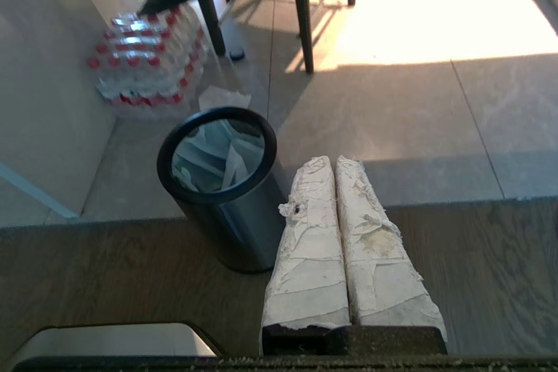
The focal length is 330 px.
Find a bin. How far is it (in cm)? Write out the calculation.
Pixel: (232, 220)
Edge pixels: (174, 199), (277, 184)
Size in pixels = sqrt((277 - 174)**2 + (199 - 184)**2) = 104 px
Physical size ~ 16.6 cm
Depth = focal length * physical size / size in pixels = 330 * 16.6 / 104 = 52.7 cm
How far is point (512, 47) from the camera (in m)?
1.100
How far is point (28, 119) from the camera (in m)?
0.760
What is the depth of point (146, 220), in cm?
88.5
